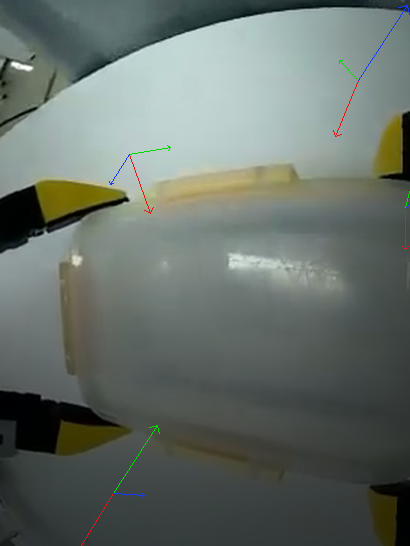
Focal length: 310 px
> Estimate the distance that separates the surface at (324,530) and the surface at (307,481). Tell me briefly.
They're about 51 millimeters apart.
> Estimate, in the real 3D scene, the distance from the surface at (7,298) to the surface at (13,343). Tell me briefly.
About 58 millimeters apart.
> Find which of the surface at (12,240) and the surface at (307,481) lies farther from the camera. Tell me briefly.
It would be the surface at (307,481).
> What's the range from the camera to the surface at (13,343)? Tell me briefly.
338 millimeters or so.
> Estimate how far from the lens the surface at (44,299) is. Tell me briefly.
Somewhere near 290 millimeters.
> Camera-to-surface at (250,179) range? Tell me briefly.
Maybe 105 millimeters.
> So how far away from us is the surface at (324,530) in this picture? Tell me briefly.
Approximately 150 millimeters.
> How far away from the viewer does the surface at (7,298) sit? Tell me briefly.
The depth is 339 millimeters.
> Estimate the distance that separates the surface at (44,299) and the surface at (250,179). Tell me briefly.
Estimated: 266 millimeters.
